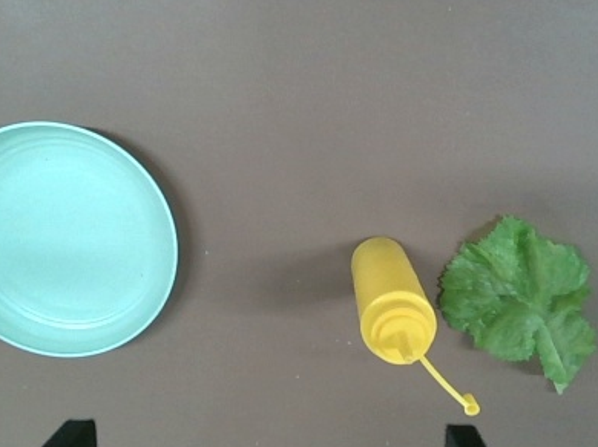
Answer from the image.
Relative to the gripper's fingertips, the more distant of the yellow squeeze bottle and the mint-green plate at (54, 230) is the mint-green plate.
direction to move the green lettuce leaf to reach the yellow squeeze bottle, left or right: left
